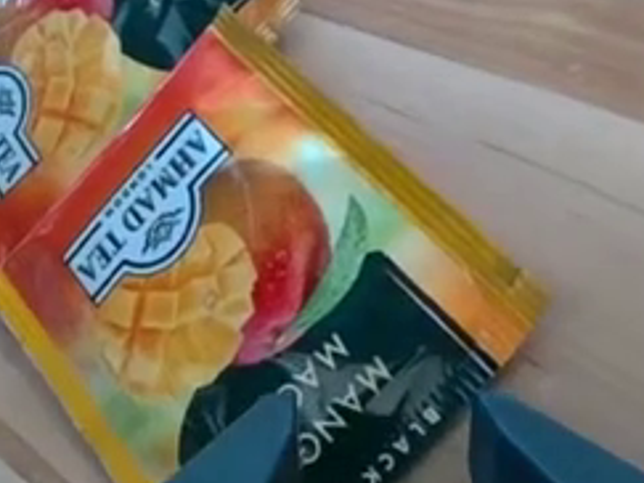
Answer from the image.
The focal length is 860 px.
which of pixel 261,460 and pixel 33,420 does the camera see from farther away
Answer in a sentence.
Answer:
That's pixel 33,420.
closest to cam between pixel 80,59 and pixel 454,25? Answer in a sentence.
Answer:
That would be pixel 454,25.
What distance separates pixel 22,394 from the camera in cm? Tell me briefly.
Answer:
Looks like 14.5 centimeters.
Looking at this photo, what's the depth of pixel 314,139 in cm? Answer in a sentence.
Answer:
I'd say 13.3 centimeters.
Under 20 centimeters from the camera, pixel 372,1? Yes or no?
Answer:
yes
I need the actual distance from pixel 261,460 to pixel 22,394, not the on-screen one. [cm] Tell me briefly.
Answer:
Around 7.8 centimeters.
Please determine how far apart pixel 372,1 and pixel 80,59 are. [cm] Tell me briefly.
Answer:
About 5.6 centimeters.
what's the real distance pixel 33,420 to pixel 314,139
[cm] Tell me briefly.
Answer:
About 6.6 centimeters, straight-line.
